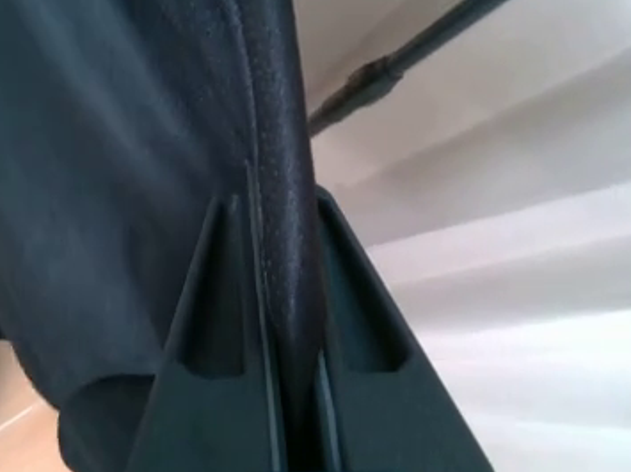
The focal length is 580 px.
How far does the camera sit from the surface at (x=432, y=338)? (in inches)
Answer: 41.5
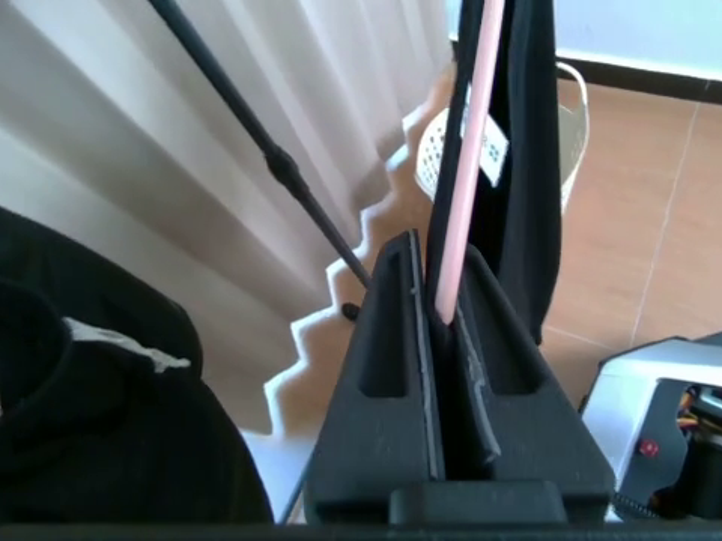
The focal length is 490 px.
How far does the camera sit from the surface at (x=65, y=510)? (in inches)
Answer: 13.9
